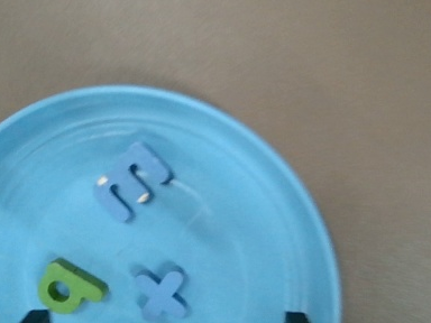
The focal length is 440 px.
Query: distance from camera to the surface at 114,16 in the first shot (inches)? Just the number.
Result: 8.5
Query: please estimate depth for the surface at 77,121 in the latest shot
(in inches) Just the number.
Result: 8.1
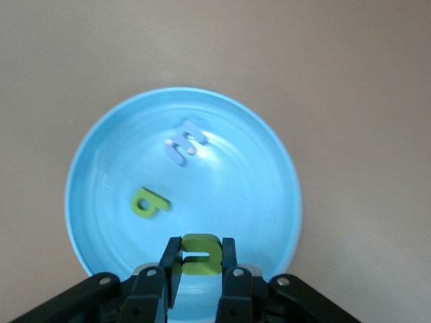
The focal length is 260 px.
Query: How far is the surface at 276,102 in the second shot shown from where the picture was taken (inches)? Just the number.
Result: 9.3
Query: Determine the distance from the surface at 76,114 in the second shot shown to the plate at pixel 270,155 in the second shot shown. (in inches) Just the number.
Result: 7.4
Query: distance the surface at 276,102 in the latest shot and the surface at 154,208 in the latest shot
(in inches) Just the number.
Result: 5.7
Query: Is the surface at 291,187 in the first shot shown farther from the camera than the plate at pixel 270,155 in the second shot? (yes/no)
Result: no
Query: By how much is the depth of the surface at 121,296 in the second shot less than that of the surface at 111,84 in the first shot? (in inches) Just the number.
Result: 4.4
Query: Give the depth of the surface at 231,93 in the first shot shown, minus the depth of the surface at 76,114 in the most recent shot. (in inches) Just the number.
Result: -1.4
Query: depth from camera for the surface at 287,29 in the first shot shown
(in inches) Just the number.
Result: 8.3
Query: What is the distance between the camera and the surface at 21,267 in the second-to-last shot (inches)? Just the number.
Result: 8.7
